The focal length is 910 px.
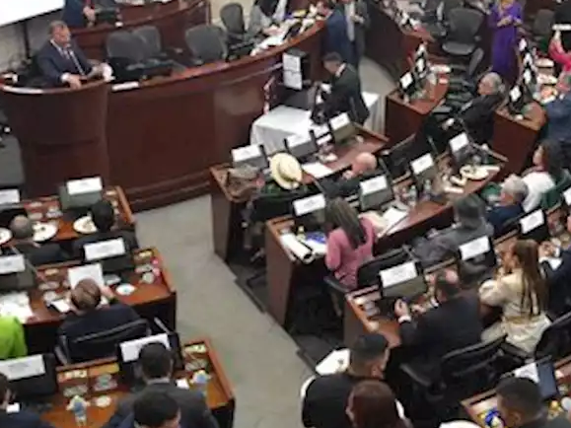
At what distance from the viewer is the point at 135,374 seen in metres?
5.72

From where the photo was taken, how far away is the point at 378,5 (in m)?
13.9

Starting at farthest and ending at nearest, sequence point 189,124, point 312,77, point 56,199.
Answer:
1. point 312,77
2. point 189,124
3. point 56,199

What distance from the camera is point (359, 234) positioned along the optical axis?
23.0ft

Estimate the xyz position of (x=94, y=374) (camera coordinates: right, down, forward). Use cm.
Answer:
(-117, 99, 585)

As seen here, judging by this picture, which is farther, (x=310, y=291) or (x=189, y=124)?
(x=189, y=124)

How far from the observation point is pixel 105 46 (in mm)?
12111

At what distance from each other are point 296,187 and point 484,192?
1.77m

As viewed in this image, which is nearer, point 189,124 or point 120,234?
point 120,234

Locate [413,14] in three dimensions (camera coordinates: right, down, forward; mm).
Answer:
(2160, -3367, 15253)

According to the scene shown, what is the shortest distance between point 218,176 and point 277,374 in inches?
85.2

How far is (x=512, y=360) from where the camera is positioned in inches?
246

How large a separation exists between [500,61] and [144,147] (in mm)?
5348

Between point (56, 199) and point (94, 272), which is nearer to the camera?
point (94, 272)

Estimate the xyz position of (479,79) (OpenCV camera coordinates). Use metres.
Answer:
(2.44, -1.70, 11.32)

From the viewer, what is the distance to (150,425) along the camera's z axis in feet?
14.9

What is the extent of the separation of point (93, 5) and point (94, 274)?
6.62m

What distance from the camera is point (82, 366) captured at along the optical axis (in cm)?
588

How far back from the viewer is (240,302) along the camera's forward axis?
27.3ft

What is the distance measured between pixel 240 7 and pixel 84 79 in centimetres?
434

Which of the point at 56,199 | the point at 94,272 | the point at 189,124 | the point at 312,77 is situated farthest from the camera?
the point at 312,77

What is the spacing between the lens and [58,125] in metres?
8.82

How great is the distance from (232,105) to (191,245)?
1.87 m
